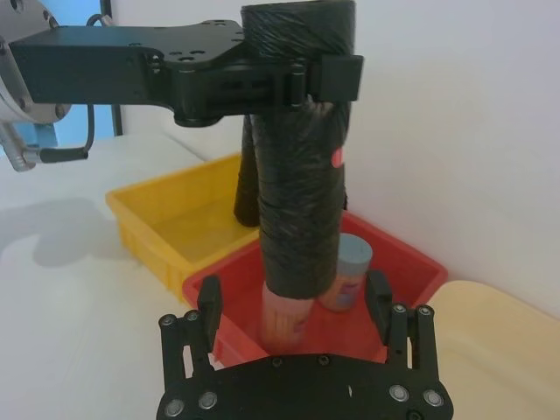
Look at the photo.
Along the viewing direction, how far away is point <224, 199>? A rough figure will do.
Roughly 22 inches.

How far is point <340, 242> from me, looking through this camera? A rough figure will do.
Roughly 15 inches.

Point <127, 244>: how much farther than point <222, 33>? A rough figure will do.
Roughly 10 inches.

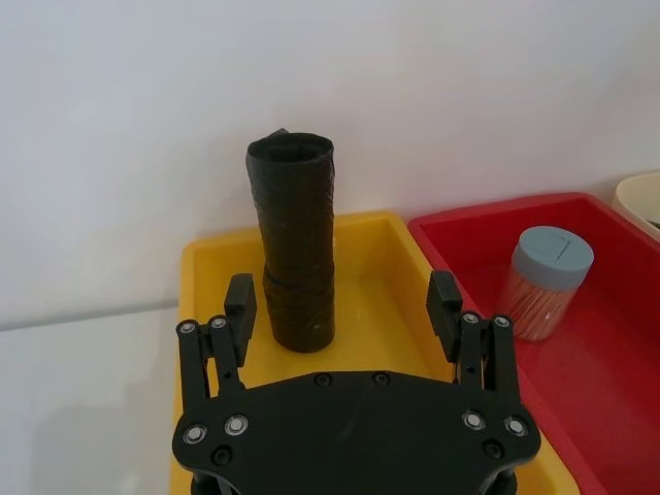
Along the viewing direction, how far away is point <443, 189>? A rough figure will do.
Roughly 14 inches.

How far is point <510, 433> from me, looking through this camera? A rough figure will do.
Roughly 4 inches.

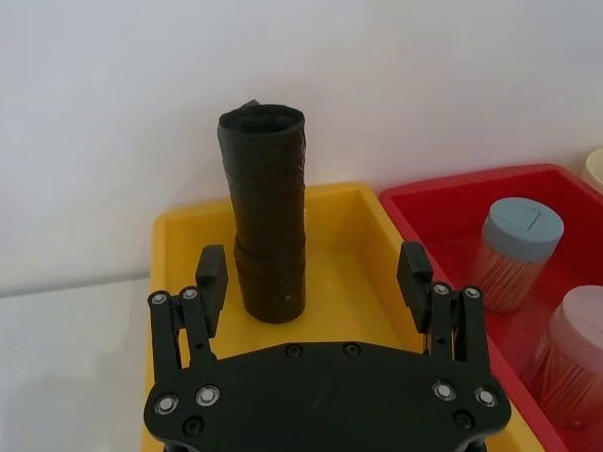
Along the viewing direction, how far away is point <11, 368>? A rough figure will do.
Roughly 12 inches.

How far is point <149, 0> from me, looking through this camera? A rough figure will do.
Roughly 10 inches.

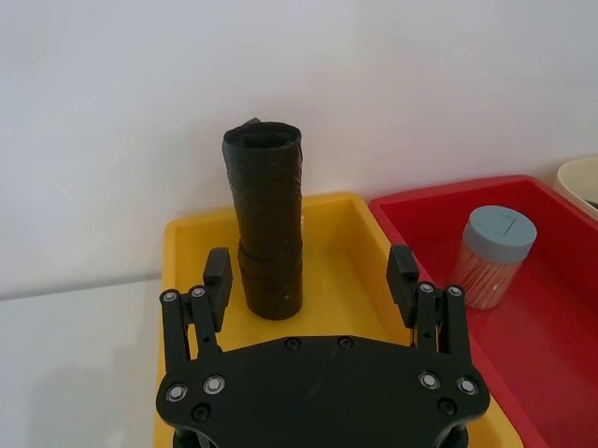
Along the viewing direction, how far away is point <65, 132>? A rough figure will do.
Roughly 11 inches.

How far is point <343, 134> from me, looking through this camera? A rough figure will do.
Roughly 13 inches.

